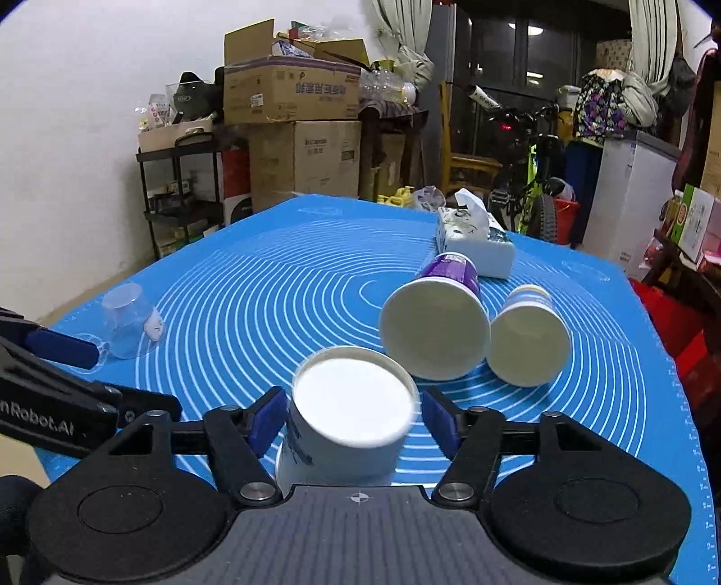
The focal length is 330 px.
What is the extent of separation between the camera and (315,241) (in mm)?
479

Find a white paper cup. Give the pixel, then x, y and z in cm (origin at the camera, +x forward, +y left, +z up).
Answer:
(355,419), at (11.4, 0.1, -3.5)

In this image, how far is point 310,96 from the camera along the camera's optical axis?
0.941 m

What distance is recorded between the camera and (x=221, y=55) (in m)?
1.059

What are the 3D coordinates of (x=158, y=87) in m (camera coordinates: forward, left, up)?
(0.932, 0.796, 0.923)

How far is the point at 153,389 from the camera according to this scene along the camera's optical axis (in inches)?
8.89

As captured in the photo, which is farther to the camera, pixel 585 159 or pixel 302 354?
pixel 585 159

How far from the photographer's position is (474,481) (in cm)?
6.1

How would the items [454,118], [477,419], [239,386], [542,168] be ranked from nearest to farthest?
[477,419] → [239,386] → [542,168] → [454,118]

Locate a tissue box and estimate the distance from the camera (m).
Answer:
(473, 242), 0.381 m

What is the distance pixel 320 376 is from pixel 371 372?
0.020 metres

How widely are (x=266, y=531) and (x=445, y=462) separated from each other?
172mm

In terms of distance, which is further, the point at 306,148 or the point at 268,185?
the point at 268,185

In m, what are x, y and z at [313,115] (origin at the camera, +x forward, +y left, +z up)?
(0.990, 0.153, 0.691)

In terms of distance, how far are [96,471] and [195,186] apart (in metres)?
1.400

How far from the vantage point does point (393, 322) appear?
24.2 centimetres

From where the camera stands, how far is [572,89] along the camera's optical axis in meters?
1.638

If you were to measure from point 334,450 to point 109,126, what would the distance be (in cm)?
141.6

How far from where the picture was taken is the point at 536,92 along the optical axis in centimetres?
216.4
